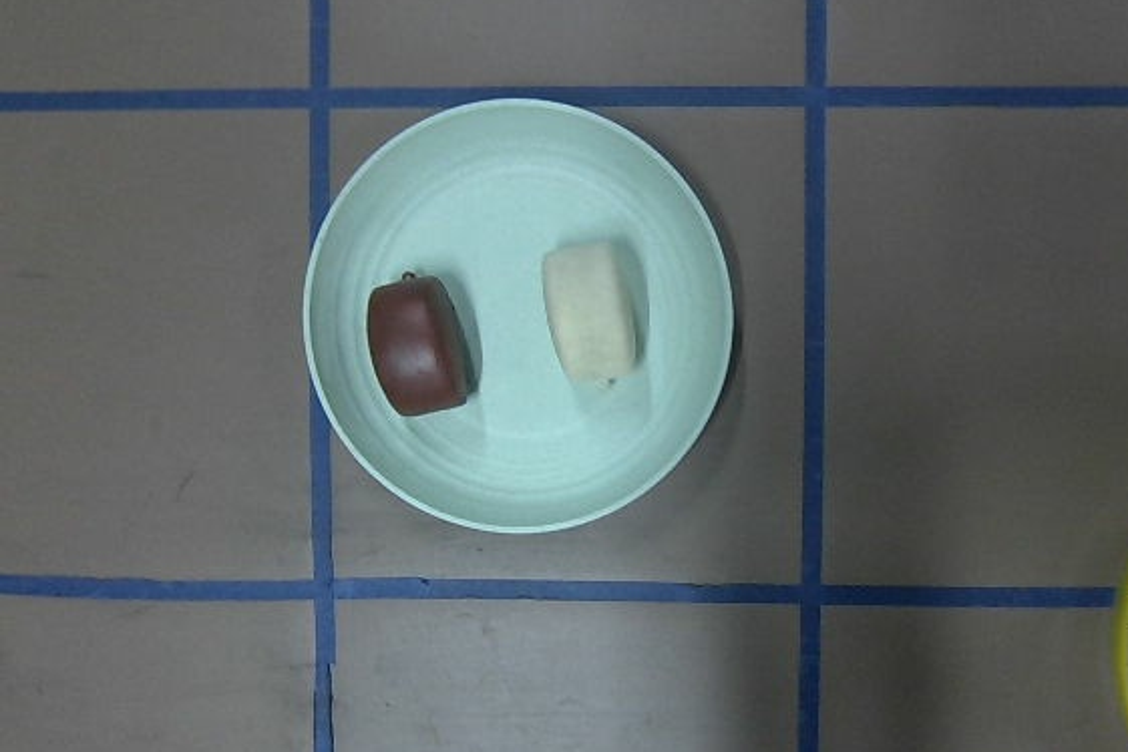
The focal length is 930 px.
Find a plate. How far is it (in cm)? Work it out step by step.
Location: (489, 183)
Edge pixels: (518, 101), (518, 531)
Apparent size = 531 - 101 = 430 px
Real size: about 19.9 cm
Depth = focal length * real size / apparent size = 930 * 19.9 / 430 = 43.0 cm
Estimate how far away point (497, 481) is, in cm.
45.2
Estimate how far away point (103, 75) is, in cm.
45.7
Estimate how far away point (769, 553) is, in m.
0.456
